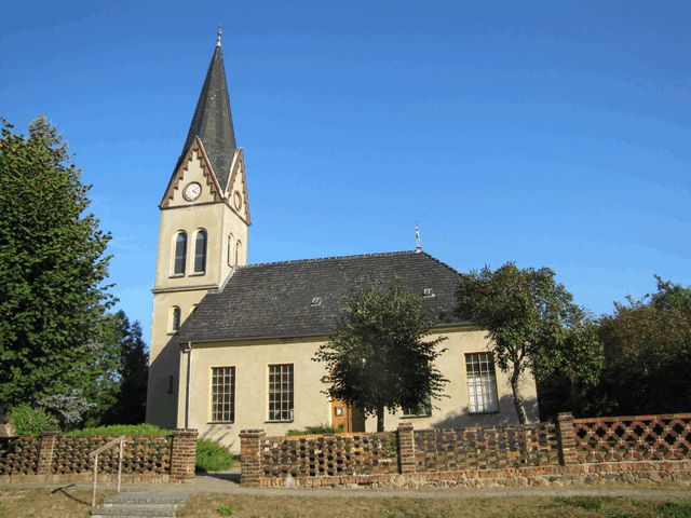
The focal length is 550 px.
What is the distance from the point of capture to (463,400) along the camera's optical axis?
22.2 m

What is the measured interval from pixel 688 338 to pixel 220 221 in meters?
23.2

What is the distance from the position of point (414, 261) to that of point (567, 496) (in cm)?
1692

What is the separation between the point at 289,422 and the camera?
76.9ft

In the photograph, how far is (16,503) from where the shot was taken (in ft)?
41.0

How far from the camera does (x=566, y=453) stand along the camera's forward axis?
13.0m

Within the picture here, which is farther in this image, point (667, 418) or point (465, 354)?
point (465, 354)

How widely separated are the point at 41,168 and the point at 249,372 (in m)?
12.2

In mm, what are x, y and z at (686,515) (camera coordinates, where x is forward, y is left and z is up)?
(9672, -5979, -4501)

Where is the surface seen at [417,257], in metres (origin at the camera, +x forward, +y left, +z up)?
(27.73, -3.61, 0.08)

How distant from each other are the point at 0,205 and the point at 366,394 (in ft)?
38.2

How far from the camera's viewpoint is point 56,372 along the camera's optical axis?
15.3 meters

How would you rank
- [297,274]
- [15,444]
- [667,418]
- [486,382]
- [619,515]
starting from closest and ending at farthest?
1. [619,515]
2. [667,418]
3. [15,444]
4. [486,382]
5. [297,274]

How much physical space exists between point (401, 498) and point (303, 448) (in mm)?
3028

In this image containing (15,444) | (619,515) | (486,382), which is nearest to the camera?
(619,515)

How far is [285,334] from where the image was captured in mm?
24516

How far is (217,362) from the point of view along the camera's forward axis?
82.2 ft

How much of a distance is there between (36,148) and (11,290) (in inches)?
186

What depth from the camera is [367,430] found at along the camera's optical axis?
22578 millimetres

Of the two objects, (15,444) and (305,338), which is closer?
(15,444)

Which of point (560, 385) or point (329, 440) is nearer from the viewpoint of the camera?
point (329, 440)

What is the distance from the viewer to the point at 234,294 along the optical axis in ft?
94.2

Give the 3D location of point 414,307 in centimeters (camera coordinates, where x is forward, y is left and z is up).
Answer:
(1747, -217, -152)
